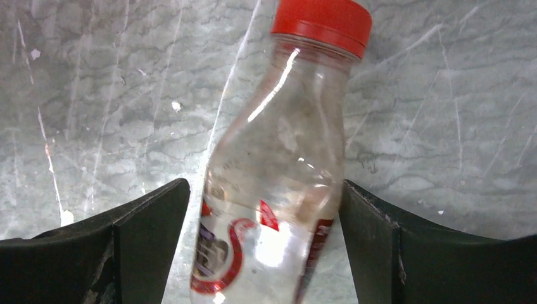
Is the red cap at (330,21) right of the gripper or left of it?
Right.
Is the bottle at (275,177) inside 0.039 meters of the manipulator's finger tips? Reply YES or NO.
YES.
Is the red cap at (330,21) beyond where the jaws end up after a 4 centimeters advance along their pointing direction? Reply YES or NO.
NO.
